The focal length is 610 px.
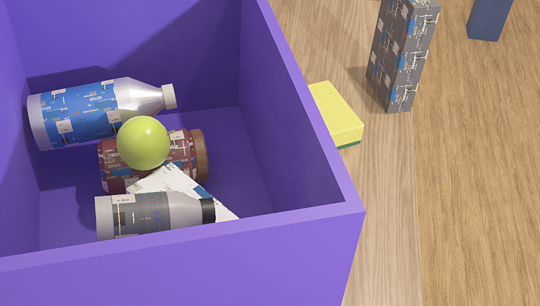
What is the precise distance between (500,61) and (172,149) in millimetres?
2041

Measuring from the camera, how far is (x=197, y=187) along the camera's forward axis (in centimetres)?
67.2

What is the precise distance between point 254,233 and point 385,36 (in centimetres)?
49.9

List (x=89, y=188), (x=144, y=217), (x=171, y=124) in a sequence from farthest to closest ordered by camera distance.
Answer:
(x=171, y=124)
(x=89, y=188)
(x=144, y=217)

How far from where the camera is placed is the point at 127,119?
2.324 feet

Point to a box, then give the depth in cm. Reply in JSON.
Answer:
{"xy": [400, 50], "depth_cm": 82.4}

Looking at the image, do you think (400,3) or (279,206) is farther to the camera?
(400,3)

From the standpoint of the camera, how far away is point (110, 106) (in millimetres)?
699

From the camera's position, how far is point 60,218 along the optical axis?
72.2 centimetres

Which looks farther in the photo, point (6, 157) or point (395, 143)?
point (395, 143)

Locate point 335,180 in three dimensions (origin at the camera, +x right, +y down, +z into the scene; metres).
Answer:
(0.054, 0.023, 0.497)

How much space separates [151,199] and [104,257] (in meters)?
0.16

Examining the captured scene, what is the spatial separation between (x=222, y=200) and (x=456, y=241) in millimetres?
1201

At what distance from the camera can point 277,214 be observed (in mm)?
466

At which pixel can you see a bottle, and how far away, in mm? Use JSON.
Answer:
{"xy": [149, 213], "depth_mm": 579}

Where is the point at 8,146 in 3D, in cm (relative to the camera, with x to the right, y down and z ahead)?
(-25.7, -0.6, 59.8)

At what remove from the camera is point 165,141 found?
669mm

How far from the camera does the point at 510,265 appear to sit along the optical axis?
5.666 ft

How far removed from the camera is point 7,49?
663 mm
